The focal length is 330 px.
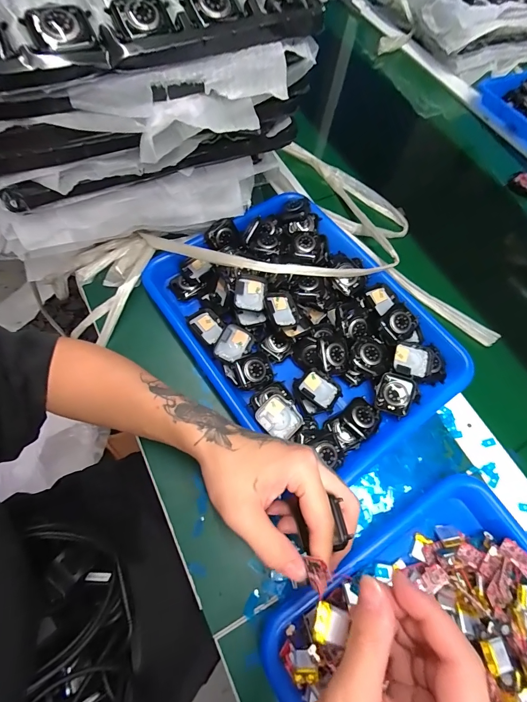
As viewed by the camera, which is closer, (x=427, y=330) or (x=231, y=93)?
(x=231, y=93)

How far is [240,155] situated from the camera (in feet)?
1.207

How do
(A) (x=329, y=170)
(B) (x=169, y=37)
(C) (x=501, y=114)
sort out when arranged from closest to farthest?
(B) (x=169, y=37)
(A) (x=329, y=170)
(C) (x=501, y=114)

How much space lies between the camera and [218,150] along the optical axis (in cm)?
34.8

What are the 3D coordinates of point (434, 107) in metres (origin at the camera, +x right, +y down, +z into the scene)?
(0.379, -0.538, 0.730)

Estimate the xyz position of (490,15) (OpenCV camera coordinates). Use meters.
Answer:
(0.394, -0.580, 0.572)

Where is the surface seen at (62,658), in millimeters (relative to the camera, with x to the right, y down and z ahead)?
(-183, 281, 300)

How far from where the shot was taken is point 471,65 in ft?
2.057

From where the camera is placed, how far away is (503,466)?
1.141 ft

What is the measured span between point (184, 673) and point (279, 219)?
0.607 m

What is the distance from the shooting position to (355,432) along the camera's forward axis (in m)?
0.336

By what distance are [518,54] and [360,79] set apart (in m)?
0.342

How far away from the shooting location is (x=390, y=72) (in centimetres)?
71.4

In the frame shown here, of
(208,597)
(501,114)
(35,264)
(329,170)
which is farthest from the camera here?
(501,114)

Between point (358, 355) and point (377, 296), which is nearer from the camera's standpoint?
point (358, 355)

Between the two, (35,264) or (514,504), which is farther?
(35,264)

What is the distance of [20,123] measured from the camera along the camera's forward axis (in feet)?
0.867

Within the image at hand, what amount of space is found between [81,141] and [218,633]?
445mm

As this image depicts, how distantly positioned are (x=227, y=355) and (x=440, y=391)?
0.234 m

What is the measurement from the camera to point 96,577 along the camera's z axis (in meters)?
0.372

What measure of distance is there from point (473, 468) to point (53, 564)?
0.457 m

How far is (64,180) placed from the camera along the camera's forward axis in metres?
0.314

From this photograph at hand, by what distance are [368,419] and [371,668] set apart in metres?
0.204
